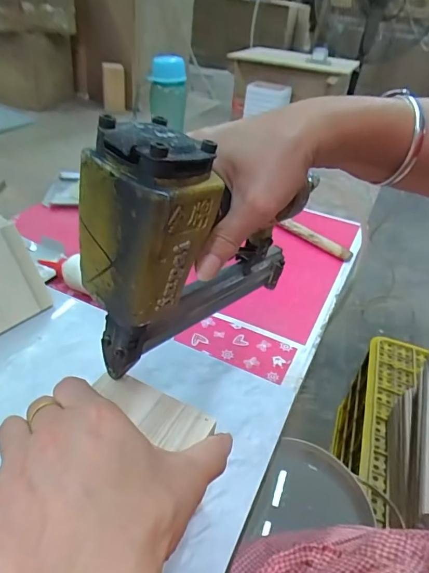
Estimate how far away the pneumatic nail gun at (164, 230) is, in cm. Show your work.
Edges: (115, 118), (115, 379)
Real size: about 18.2 cm
Size in the image = 379 - 118 = 261 px
Focal length: about 410 px
Depth = focal length * real size / size in the image = 410 * 18.2 / 261 = 28.6 cm
